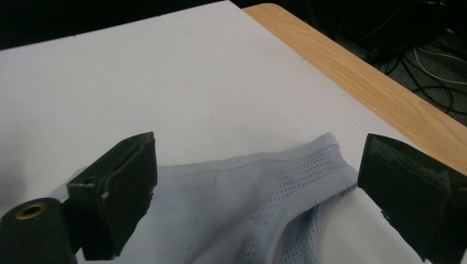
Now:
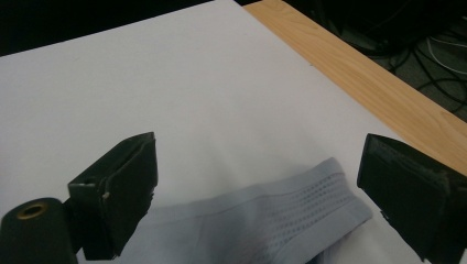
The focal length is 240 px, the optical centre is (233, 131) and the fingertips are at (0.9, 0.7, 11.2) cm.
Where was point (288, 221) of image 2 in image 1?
[289, 180]
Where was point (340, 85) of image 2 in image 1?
[331, 78]
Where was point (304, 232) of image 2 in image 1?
[303, 188]
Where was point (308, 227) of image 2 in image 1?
[307, 184]
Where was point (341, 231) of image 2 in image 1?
[336, 189]
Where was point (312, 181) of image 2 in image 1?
[311, 152]
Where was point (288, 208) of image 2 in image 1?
[289, 171]
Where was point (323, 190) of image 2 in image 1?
[320, 158]
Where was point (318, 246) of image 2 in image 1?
[316, 199]
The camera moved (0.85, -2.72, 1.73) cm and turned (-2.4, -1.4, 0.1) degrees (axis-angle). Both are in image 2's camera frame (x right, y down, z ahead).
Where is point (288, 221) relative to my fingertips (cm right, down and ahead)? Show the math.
Same point in image 1: (289, 180)
Lens distortion: small
With the camera's turn undone = (289, 180) rotated by (2.4, 1.4, -0.1) degrees = (295, 170)
Shift in y = 170 - 221 = -51 px
Pixels from centre = 170 - 131 = 39 px
Depth = (focal length * move down - pixels from centre * move ahead) / shift = (240 * (-2.72) - 39 * 1.73) / (-51) = (-652.8 - 67.47) / (-51) = -720.27 / (-51) = 14.1 cm
Right of the camera = (x - centre x) * depth / focal length = (288 - 233) * 14.1 / 240 = 3.2 cm
Down from the camera = (y - centre y) * depth / focal length = (221 - 131) * 14.1 / 240 = 5.3 cm
Offset = (right, down, depth) - fingertips = (3.2, 5.3, 14.1) - (0.9, 0.7, 11.2) = (2.3, 4.6, 2.9) cm
Between the fingers? no
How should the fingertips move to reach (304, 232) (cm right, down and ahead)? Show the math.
Same point in image 1: (303, 188)
Lens distortion: small
With the camera's turn undone = (303, 188) rotated by (2.4, 1.4, -0.1) degrees = (309, 178)
Shift in y = 178 - 232 = -54 px
Pixels from centre = 178 - 131 = 47 px
Depth = (focal length * move down - pixels from centre * move ahead) / shift = (240 * (-2.72) - 47 * 1.73) / (-54) = (-652.8 - 81.31) / (-54) = -734.11 / (-54) = 13.6 cm
Right of the camera = (x - centre x) * depth / focal length = (304 - 233) * 13.6 / 240 = 4.0 cm
Down from the camera = (y - centre y) * depth / focal length = (232 - 131) * 13.6 / 240 = 5.7 cm
Offset = (right, down, depth) - fingertips = (4.0, 5.7, 13.6) - (0.9, 0.7, 11.2) = (3.1, 5.0, 2.4) cm
Between the fingers? no
